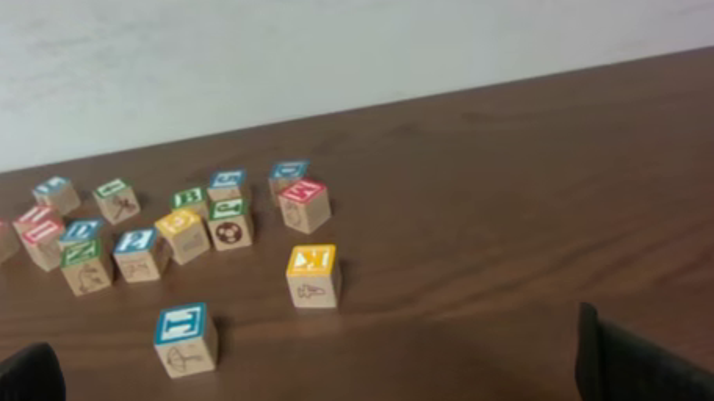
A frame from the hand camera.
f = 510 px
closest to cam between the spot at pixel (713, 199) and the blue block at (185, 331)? The blue block at (185, 331) is nearer.
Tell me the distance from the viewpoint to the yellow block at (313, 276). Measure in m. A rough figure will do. 0.33m or so.
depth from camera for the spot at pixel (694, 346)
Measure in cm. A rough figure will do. Approximately 29cm.
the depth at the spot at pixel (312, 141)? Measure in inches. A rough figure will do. 22in.
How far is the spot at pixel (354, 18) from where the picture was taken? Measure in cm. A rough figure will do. About 56cm.
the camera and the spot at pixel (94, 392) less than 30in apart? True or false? true
